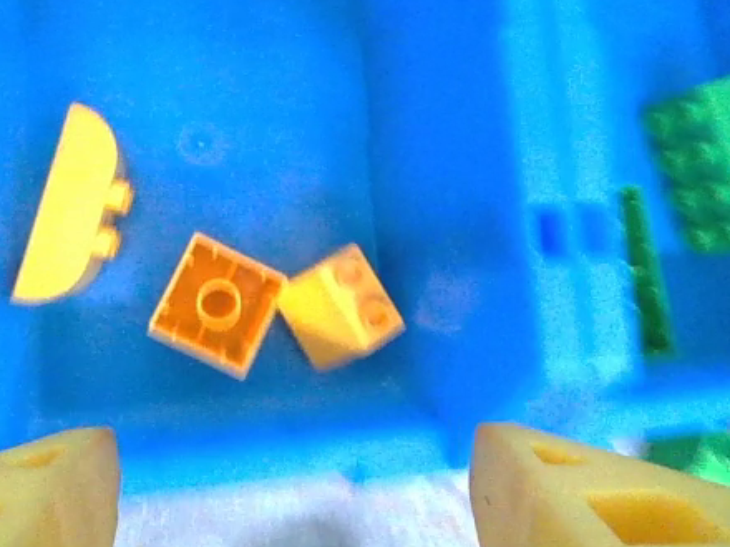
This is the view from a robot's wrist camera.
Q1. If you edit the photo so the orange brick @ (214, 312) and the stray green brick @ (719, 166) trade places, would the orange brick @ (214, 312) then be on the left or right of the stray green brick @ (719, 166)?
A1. Right.

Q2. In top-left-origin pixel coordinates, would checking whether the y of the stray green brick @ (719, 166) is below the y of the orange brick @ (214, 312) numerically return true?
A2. Yes.

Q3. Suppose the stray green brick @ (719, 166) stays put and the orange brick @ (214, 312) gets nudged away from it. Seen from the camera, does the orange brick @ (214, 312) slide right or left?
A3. Left.

